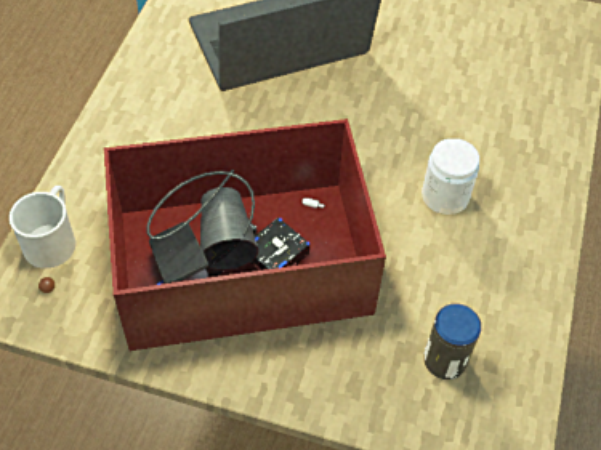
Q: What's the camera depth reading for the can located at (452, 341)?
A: approximately 1.23 m
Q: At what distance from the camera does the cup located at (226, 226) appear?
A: approximately 1.33 m
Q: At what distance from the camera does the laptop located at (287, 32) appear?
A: approximately 1.56 m
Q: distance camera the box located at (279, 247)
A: approximately 1.42 m
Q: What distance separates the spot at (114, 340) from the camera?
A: approximately 1.35 m
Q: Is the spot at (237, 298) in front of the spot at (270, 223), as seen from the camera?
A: yes
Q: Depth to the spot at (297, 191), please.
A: approximately 1.52 m
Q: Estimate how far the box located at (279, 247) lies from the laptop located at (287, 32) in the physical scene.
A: approximately 0.40 m
